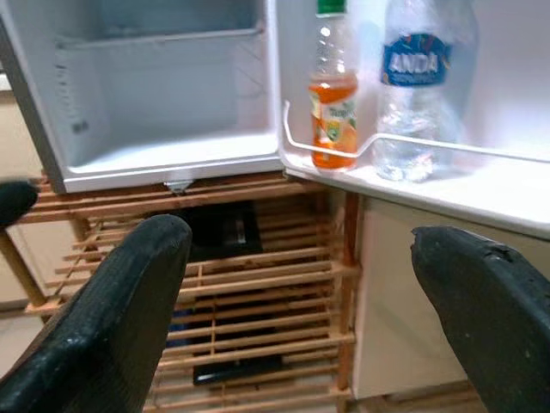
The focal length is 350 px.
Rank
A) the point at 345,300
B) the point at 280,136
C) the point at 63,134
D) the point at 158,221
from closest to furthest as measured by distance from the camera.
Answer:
1. the point at 158,221
2. the point at 280,136
3. the point at 63,134
4. the point at 345,300

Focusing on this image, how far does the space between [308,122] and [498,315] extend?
1.196ft

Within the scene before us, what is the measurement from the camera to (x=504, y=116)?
30.1 centimetres

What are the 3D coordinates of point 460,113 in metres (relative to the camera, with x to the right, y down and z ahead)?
(0.176, -0.084, 0.327)

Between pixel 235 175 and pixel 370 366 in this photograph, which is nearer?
pixel 235 175

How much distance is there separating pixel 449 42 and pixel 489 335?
0.995 ft

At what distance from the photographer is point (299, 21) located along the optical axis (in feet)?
1.237

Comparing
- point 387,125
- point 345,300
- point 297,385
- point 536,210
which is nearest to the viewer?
point 536,210

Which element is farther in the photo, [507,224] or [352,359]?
[352,359]

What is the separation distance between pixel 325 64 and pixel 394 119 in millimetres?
90

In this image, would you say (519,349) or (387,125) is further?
(387,125)

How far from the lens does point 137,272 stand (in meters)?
0.067

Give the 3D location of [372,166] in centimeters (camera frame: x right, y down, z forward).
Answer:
(10.8, -4.0, 38.3)

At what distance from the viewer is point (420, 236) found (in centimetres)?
9.5

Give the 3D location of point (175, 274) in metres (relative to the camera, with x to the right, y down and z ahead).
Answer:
(-0.026, 0.019, 0.090)

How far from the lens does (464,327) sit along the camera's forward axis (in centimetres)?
8.0

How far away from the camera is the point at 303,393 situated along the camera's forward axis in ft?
2.792

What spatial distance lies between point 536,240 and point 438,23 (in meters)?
0.203

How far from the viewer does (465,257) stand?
76 mm

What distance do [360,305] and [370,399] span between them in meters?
0.330

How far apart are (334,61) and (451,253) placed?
31.1 centimetres

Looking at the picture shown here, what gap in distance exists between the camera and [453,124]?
331 mm

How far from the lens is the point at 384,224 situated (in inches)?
21.99
